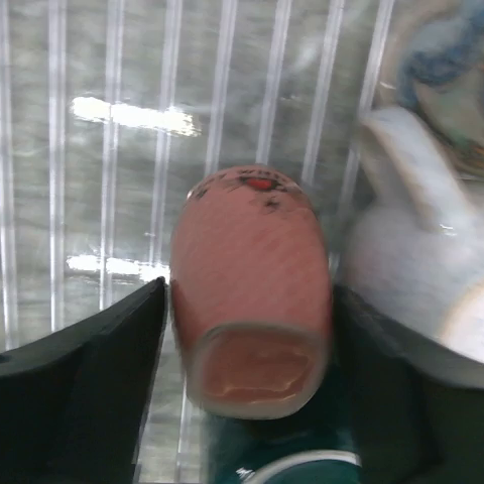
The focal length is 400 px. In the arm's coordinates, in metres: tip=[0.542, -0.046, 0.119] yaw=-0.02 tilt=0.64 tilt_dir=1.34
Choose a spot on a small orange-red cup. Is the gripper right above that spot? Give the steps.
Small orange-red cup: pixel (250, 287)
Going straight down, the gripper lands at: (250, 291)
Gap right in the image ≈ -0.002 m
Gap up in the image ≈ 0.013 m
Image right, in the arm's axes = (cos(yaw), sin(yaw)) = (cos(-0.02), sin(-0.02)) = (1.000, -0.020)
Image up, in the arm's axes = (-sin(yaw), cos(yaw)) = (0.020, 1.000)
Move = gap right × image right + gap up × image up = -0.002 × (1.000, -0.020) + 0.013 × (0.020, 1.000) = (-0.002, 0.013) m
New position = tip + move = (0.542, -0.046) + (-0.002, 0.013) = (0.540, -0.033) m
Length of the move = √((-0.002)² + 0.013²) = 0.013 m
Lined up (within 0.02 m)? 0.013 < 0.02, so yes
